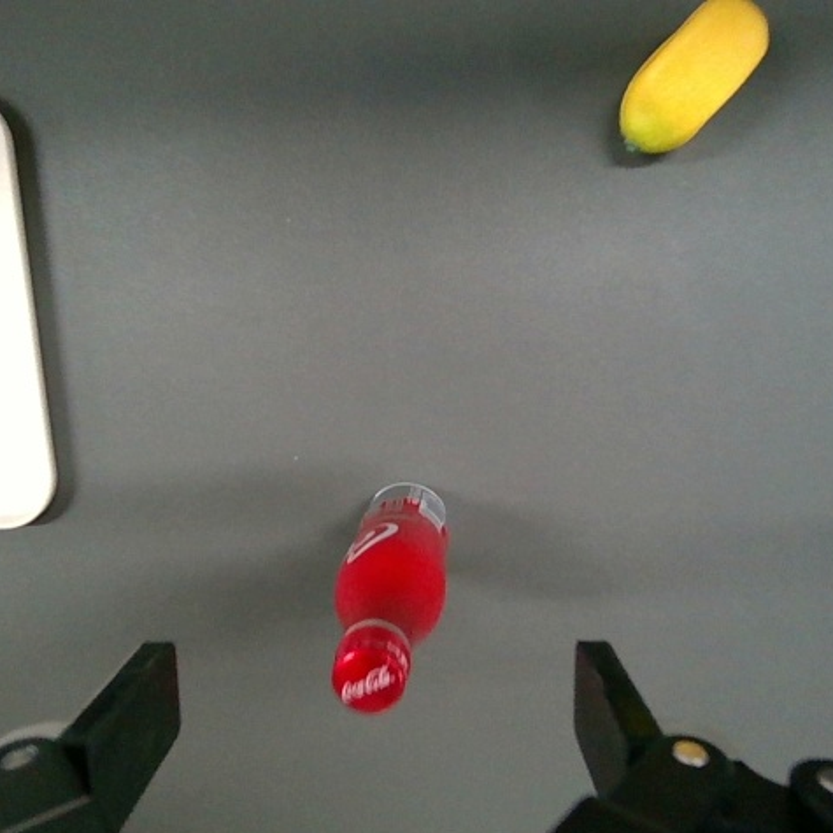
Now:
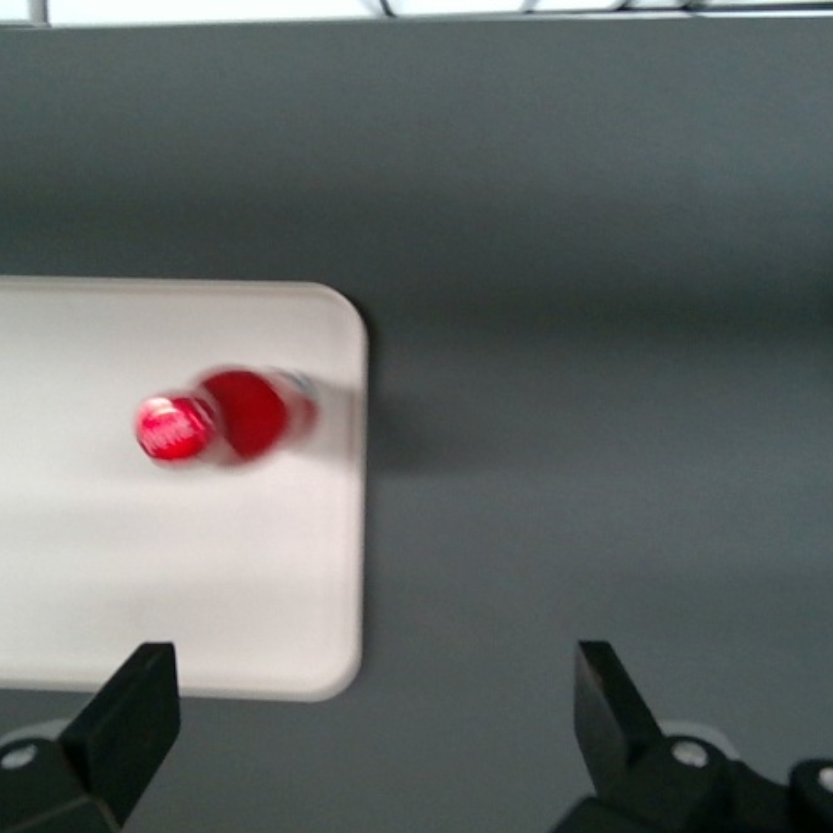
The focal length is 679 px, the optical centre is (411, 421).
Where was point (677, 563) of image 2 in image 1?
[379, 364]
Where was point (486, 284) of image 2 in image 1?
[137, 67]
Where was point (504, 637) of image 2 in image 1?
[204, 457]
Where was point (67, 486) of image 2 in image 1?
out of view
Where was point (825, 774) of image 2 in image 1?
on the gripper
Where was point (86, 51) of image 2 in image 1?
out of view
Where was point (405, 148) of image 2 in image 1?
out of view
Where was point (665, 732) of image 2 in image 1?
on the gripper
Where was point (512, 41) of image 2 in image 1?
out of view
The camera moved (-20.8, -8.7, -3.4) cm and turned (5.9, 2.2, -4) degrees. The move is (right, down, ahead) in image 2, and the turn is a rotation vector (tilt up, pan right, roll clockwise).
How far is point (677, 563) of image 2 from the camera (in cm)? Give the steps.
Same point in image 1: (379, 364)
Lens distortion: small
With the camera's turn undone = (379, 364) rotated by (-5.9, -2.2, 4) degrees = (355, 431)
Parallax in x = 355 - 677 = -322 px
Pixels from centre = 355 - 411 = -56 px
Depth = (focal length * move right - pixels from centre * move ahead) / parallax = (679 * (-20.8) - (-56) * (-3.4)) / (-322) = (-14123.2 - 190.4) / (-322) = -14313.6 / (-322) = 44.5 cm
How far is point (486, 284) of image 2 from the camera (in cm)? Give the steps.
Same point in image 1: (137, 67)
Lens distortion: small
With the camera's turn undone = (137, 67) rotated by (-5.9, -2.2, 4) degrees = (143, 129)
Parallax in x = 143 - 486 = -343 px
Pixels from centre = 143 - 411 = -268 px
Depth = (focal length * move right - pixels from centre * move ahead) / parallax = (679 * (-20.8) - (-268) * (-3.4)) / (-343) = (-14123.2 - 911.2) / (-343) = -15034.4 / (-343) = 43.8 cm
